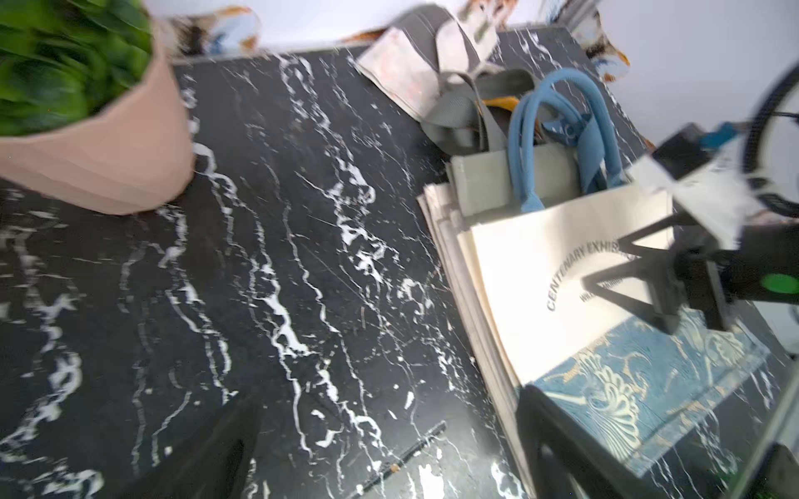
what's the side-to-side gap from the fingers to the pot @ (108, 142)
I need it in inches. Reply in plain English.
For the fingers to line up with the pot @ (108, 142), the hand should shift 6.7 inches to the left.
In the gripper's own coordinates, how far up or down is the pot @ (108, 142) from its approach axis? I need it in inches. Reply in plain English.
The gripper's vertical error to the pot @ (108, 142), expressed in its own frame, is 2.5 inches up.
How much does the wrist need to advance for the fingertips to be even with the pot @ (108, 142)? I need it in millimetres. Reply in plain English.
The approach depth from the fingertips to the pot @ (108, 142) is about 114 millimetres.
